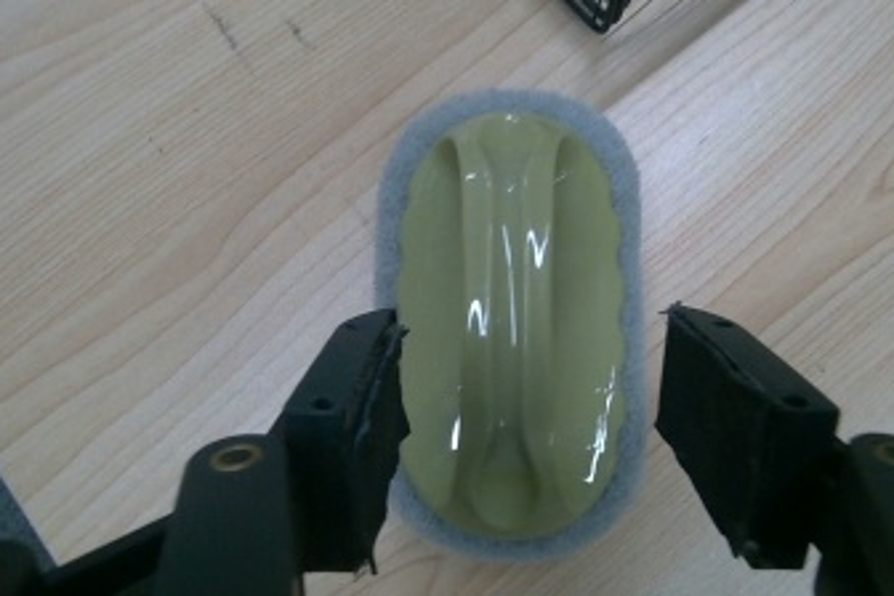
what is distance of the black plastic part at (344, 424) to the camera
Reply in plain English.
The camera sees the black plastic part at (344, 424) at a depth of 3.5 inches.
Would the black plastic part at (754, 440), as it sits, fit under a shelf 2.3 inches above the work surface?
no
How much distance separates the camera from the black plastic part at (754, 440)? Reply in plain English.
The black plastic part at (754, 440) sits 3.6 inches from the camera.
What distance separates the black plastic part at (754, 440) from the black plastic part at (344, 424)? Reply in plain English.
The 3D distance between the black plastic part at (754, 440) and the black plastic part at (344, 424) comes to 2.6 inches.
